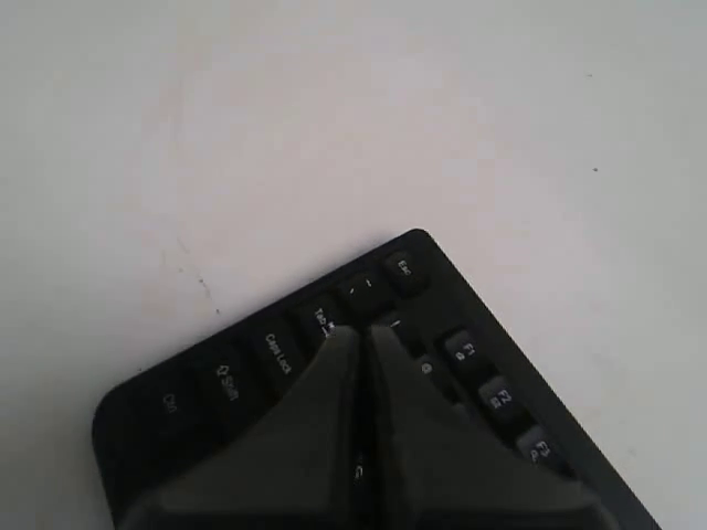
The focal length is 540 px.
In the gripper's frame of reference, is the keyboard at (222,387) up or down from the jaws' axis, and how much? 3.4cm down
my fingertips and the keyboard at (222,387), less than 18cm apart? Yes
